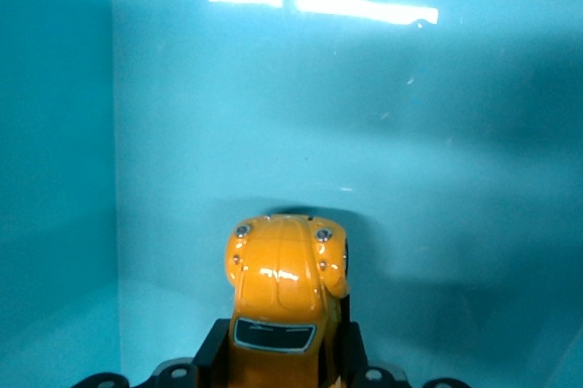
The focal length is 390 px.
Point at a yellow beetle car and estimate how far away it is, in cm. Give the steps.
Location: (285, 260)
Edges: (230, 330), (337, 330)
Size in pixels = 337 - 230 = 107 px
Physical size ~ 3.9 cm
Distance from the camera = focal length * physical size / size in pixels = 390 * 3.9 / 107 = 14.2 cm
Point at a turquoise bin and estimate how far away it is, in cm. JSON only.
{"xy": [439, 108], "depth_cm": 14.2}
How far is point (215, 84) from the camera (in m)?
0.159
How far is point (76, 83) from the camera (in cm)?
15.3
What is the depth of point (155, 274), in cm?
20.6
